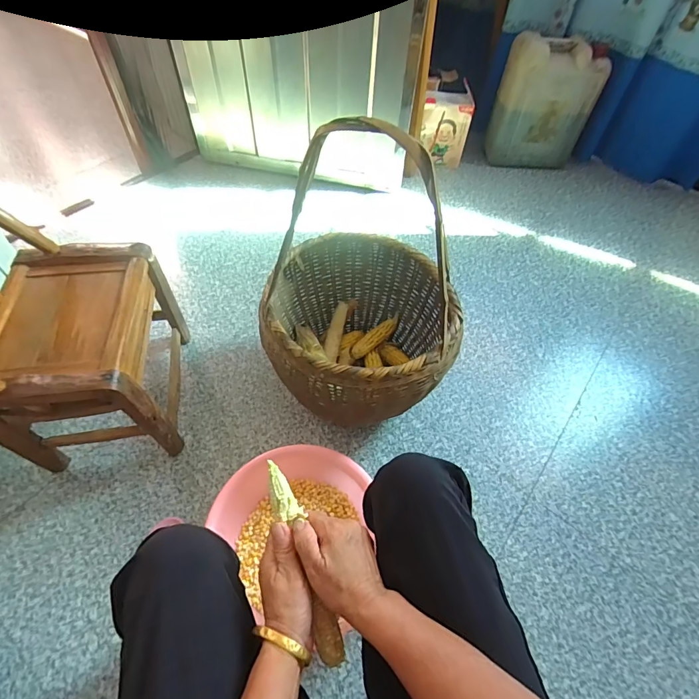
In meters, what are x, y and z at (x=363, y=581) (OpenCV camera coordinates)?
(0.013, 0.219, 0.376)

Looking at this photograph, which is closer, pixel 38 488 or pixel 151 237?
pixel 38 488

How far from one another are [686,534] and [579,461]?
0.246 metres

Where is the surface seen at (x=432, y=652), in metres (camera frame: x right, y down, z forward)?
(0.068, 0.246, 0.325)

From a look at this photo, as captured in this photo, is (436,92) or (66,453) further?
(436,92)

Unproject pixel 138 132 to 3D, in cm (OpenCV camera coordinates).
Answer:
(-75.3, -77.5, 142.5)

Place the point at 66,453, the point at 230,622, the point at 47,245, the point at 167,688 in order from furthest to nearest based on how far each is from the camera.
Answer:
the point at 66,453 → the point at 47,245 → the point at 230,622 → the point at 167,688

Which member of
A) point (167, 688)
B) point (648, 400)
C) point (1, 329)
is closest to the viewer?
point (167, 688)

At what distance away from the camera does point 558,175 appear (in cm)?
163.7

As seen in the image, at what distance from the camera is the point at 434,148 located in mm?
1577

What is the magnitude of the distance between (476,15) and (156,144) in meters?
1.379

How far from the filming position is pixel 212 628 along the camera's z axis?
13.97 inches

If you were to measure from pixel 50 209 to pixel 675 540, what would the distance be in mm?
2028

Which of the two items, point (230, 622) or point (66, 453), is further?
point (66, 453)

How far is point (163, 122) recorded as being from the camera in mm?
1655

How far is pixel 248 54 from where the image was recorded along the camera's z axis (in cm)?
127.0

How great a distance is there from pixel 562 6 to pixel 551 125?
0.365m

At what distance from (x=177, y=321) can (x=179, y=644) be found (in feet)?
2.548

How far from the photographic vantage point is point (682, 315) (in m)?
1.230

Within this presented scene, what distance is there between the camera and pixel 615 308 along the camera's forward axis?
1229 mm

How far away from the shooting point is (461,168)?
164.7cm

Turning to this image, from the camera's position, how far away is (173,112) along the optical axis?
1.637 m

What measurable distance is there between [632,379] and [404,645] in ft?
3.467
